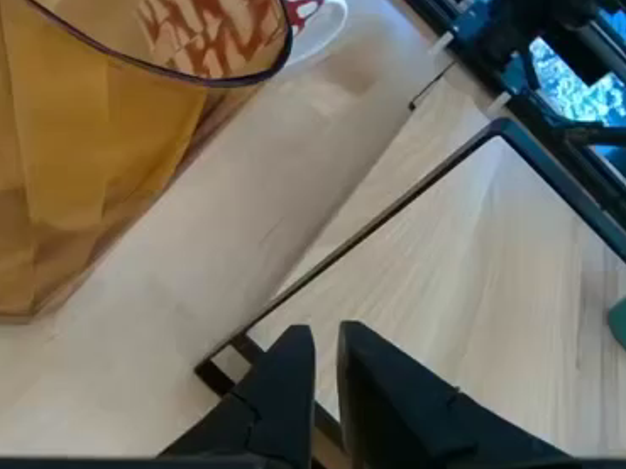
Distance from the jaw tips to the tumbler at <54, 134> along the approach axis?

1.5 inches

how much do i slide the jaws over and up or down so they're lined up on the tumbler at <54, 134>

left 2.4 inches; up 1.5 inches

